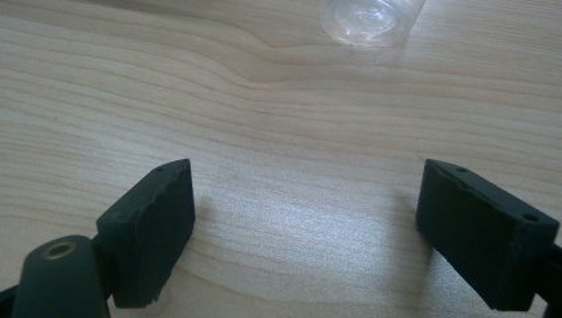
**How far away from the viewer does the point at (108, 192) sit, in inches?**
around 4.3 in

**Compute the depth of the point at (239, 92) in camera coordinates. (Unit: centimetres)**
around 13.3 cm

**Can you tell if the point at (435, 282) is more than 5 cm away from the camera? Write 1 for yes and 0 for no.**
1

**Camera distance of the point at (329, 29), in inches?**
around 6.0 in

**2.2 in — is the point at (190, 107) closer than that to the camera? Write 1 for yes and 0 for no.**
0

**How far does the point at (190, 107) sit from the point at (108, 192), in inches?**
around 1.9 in

